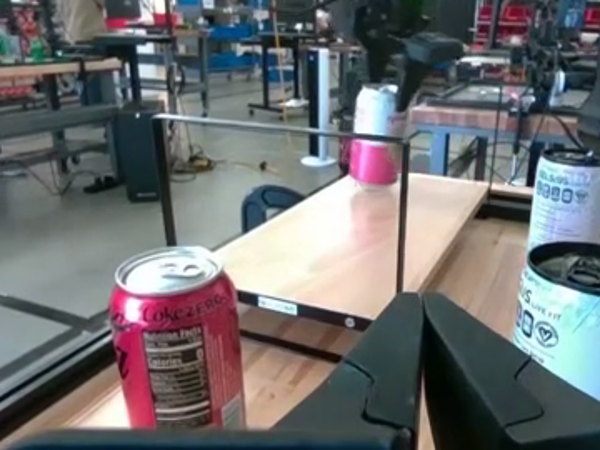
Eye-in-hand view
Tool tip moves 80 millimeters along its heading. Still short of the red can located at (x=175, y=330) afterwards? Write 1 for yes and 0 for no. 1
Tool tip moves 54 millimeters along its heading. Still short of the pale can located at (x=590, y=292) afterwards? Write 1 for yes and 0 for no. 1
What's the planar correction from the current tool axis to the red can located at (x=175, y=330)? 10.8 centimeters left, then 8.4 centimeters down
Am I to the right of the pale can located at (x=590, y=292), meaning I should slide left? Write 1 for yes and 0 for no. 0
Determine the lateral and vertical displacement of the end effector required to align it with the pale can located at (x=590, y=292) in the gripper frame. 7.3 centimeters right, then 3.9 centimeters down
